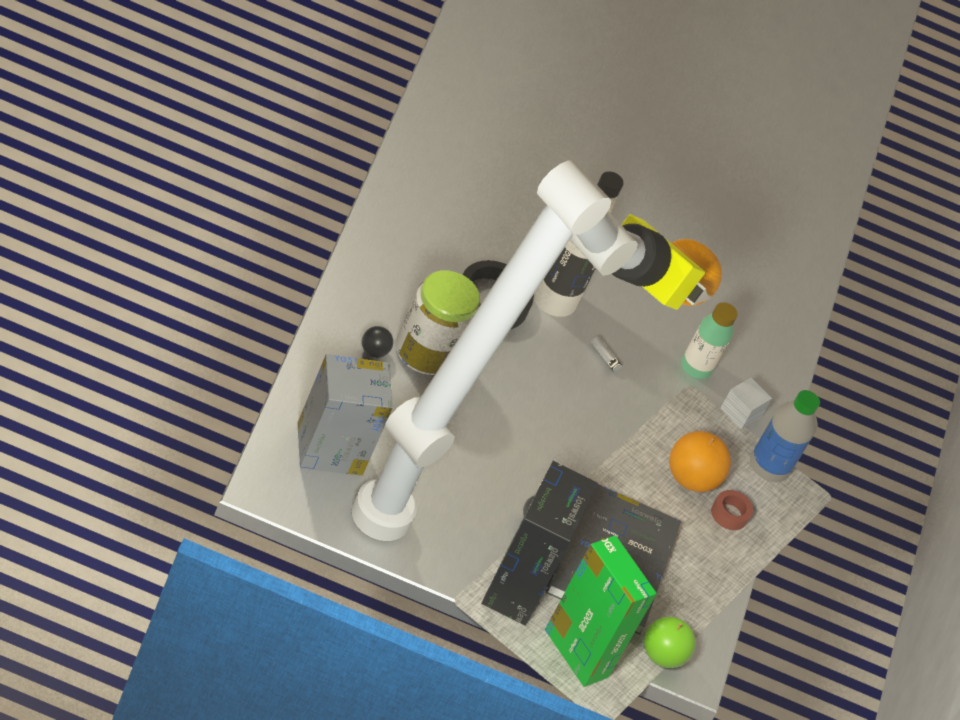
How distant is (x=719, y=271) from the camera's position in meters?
4.07

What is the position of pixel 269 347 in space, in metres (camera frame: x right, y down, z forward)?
(-0.312, -0.019, 4.992)

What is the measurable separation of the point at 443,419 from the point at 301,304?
48.28 inches

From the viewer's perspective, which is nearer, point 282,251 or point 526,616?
point 526,616

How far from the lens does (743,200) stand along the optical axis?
4575 millimetres

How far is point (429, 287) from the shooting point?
13.550 feet

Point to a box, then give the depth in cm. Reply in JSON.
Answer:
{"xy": [600, 611], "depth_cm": 388.8}

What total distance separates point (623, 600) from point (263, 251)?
4.690 feet

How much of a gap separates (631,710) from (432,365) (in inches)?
31.80

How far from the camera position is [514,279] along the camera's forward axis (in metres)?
3.74

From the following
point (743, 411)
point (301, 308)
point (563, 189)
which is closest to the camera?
point (563, 189)

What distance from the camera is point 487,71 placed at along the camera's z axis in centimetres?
458.7

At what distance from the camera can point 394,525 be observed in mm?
3987

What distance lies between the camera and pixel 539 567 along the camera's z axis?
12.840ft

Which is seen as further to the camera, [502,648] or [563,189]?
[502,648]

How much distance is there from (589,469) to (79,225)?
1176 millimetres

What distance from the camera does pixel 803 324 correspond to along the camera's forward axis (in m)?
4.46

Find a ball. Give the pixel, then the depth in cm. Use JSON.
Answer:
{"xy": [377, 341], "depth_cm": 416.3}

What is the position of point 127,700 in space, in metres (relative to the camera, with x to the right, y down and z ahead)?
(-0.388, 0.375, 3.707)
